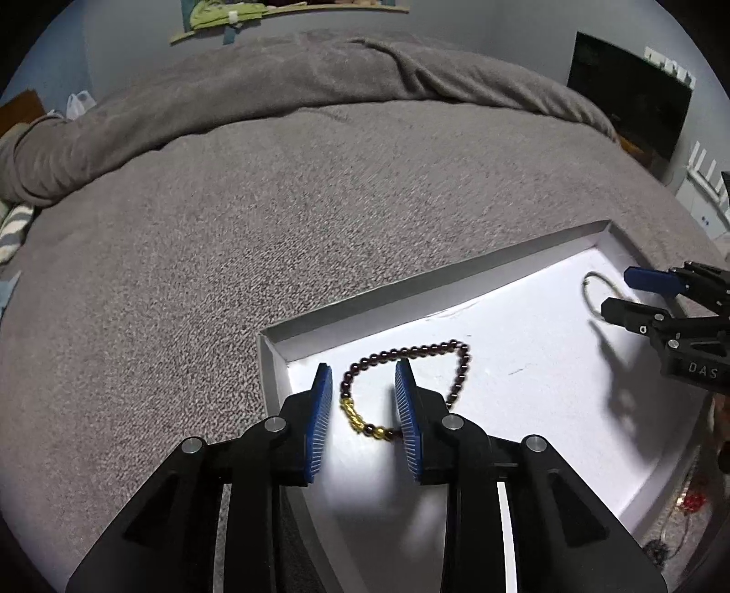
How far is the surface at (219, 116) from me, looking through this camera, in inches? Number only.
14.2

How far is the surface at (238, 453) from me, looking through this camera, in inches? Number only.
2.5

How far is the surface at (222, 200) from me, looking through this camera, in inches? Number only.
9.5

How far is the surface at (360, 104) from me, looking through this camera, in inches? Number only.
15.7

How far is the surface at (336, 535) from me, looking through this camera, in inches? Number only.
3.8

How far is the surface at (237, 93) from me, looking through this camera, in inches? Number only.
13.9

